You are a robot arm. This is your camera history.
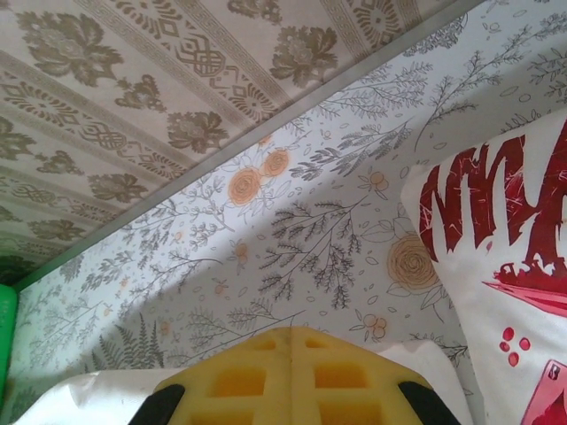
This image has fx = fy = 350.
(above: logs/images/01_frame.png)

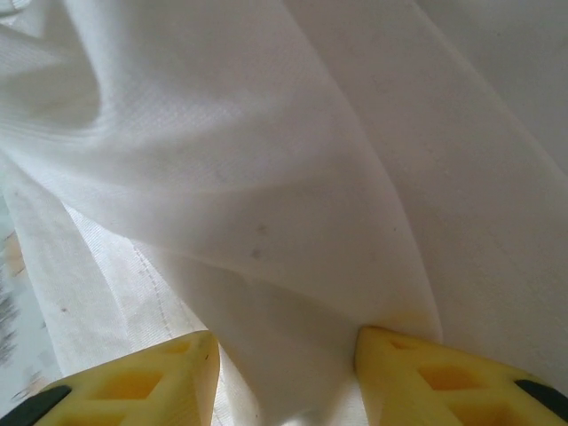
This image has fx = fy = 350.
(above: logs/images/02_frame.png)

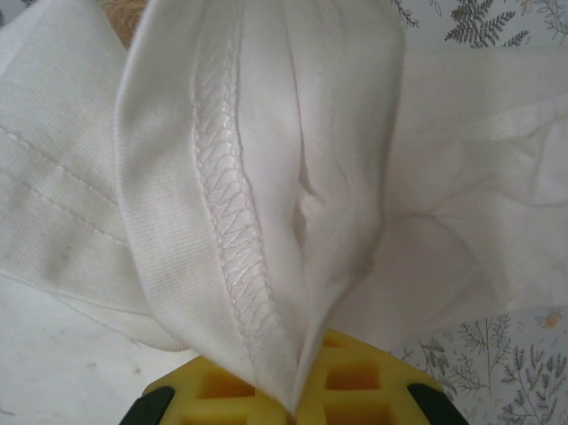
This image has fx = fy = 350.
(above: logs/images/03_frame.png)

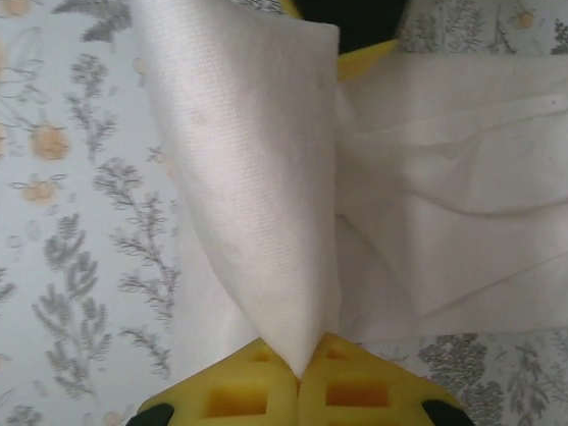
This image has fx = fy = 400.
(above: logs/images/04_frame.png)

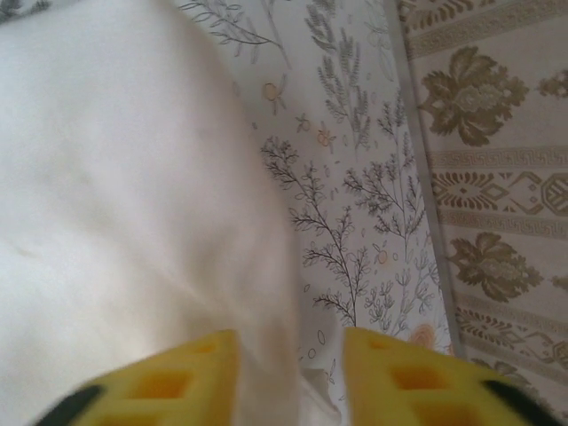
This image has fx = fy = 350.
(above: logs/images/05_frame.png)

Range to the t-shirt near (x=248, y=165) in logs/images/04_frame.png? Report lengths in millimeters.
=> Approx. 70 millimeters
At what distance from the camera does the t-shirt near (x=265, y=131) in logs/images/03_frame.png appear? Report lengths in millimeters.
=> Approx. 84 millimeters
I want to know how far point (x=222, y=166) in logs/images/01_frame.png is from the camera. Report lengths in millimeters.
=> Approx. 374 millimeters
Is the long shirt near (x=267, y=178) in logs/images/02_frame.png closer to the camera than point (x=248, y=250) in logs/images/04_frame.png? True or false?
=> False
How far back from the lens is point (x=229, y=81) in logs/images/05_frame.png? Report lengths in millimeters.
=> Approx. 165 millimeters
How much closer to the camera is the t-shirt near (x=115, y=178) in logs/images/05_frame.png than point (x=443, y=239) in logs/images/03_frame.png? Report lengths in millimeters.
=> 106 millimeters
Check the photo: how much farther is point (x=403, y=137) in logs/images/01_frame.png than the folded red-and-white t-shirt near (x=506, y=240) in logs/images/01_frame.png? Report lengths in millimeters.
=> Approx. 116 millimeters
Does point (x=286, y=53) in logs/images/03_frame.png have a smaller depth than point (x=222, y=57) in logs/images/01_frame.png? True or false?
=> True
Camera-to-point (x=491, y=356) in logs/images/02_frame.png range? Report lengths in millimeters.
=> Approx. 90 millimeters
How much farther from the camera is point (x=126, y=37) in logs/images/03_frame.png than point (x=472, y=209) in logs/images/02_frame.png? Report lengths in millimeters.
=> 69 millimeters
